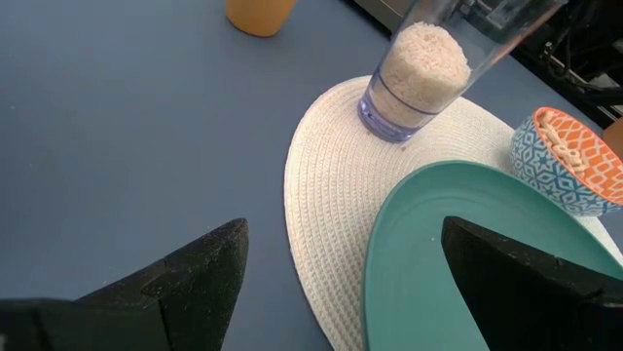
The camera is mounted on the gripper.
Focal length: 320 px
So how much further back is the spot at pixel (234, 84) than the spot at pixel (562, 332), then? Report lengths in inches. 7.8 inches
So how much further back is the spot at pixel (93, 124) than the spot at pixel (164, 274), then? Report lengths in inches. 5.0 inches
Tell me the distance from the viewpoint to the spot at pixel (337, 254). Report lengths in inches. 8.2 inches
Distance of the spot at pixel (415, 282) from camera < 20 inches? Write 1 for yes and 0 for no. 1
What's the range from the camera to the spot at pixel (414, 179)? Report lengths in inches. 8.6 inches
